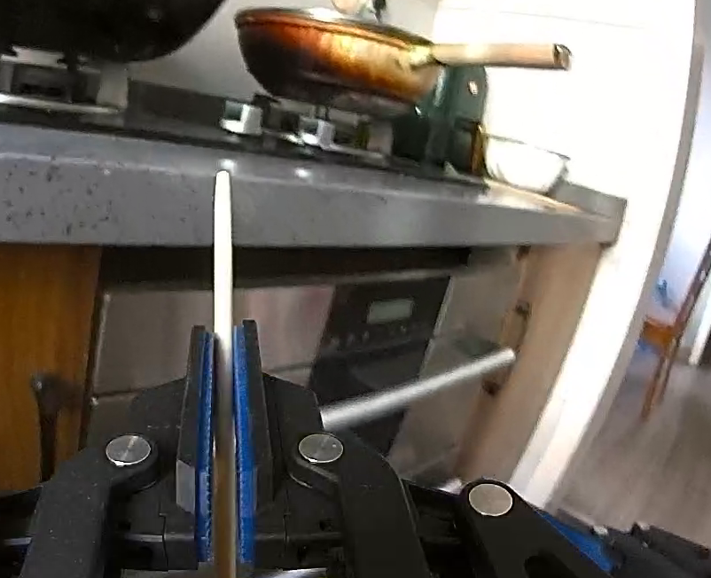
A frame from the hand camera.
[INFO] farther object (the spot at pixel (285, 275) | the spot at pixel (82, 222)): spot at pixel (285, 275)
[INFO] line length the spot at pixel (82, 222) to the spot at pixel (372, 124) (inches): 24
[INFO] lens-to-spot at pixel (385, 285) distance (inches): 20
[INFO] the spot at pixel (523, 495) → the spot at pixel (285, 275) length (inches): 41
